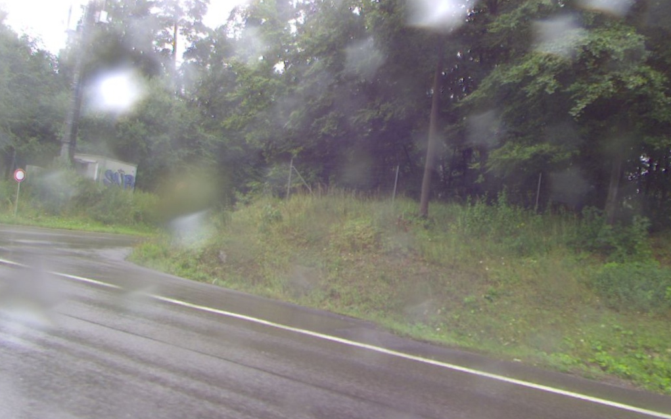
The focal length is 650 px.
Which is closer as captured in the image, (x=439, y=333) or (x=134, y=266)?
(x=439, y=333)

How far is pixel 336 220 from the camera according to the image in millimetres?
20574

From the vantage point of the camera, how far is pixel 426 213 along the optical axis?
19.8 meters

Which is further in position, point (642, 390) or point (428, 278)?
point (428, 278)

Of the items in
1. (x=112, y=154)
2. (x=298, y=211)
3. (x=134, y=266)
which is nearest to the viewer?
(x=134, y=266)

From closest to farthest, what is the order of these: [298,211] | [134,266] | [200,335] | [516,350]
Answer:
[200,335], [516,350], [134,266], [298,211]

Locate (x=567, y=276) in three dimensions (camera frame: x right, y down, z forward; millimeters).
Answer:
(5253, 1465, 14412)

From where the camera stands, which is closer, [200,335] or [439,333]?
[200,335]

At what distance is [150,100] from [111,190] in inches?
532

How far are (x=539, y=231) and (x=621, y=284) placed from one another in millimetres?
4283

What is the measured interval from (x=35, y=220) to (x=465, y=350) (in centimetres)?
2789

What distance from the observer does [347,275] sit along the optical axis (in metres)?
15.8

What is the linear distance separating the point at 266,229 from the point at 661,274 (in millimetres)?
10897

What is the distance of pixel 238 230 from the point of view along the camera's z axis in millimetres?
20416

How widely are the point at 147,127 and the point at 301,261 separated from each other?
37318 mm

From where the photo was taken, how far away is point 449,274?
15.1 meters

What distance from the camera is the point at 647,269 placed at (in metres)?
14.0

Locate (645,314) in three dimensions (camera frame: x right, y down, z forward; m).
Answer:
(6.22, 2.03, 12.71)

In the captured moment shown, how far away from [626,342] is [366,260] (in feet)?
22.3

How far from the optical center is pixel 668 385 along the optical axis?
9718mm

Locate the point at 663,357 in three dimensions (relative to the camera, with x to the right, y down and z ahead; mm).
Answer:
(5699, 2478, 10944)

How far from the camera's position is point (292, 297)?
50.3 feet

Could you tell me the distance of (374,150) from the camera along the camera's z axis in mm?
25152
